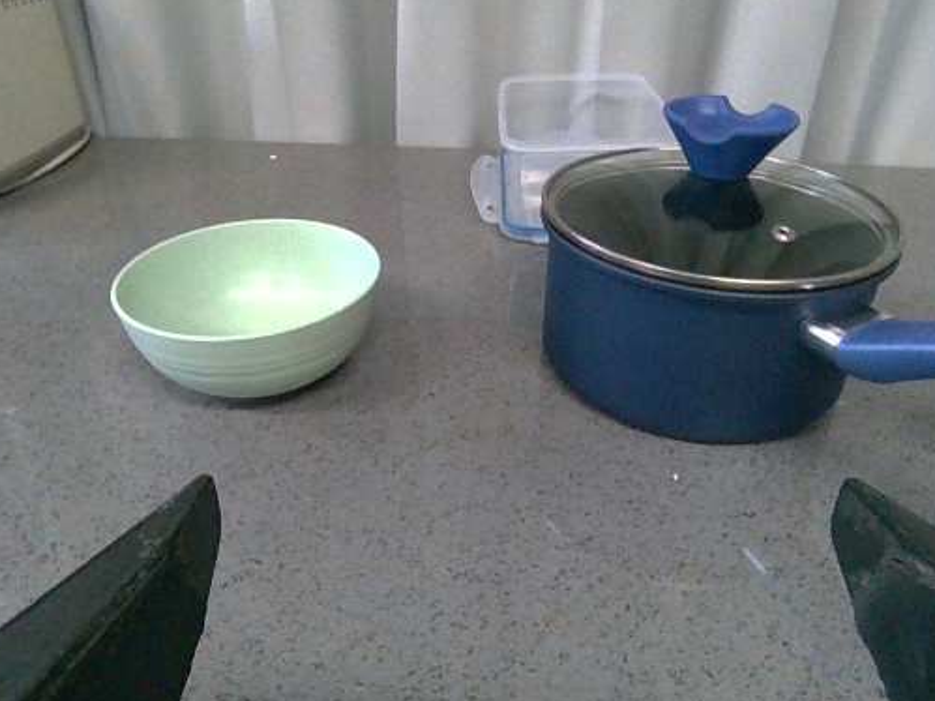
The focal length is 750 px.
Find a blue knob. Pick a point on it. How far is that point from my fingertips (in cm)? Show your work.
Where the fingertips would meet: pixel (509, 497), depth ≈ 10.0 cm
Blue knob: pixel (726, 143), depth ≈ 33.6 cm
Forward = object depth - fingertip depth = 33.6 - 10.0 = 23.6 cm
Right of the fingertips ≈ 11.7 cm
Down from the fingertips ≈ -10.7 cm
Total distance = √(forward² + right² + down²) = √(23.6² + 11.7² + (-10.7)²) = 28.4 cm
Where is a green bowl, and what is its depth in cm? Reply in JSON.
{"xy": [244, 310], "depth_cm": 44.2}
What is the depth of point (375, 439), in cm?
36.3
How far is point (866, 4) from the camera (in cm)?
67.0
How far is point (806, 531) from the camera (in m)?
0.311
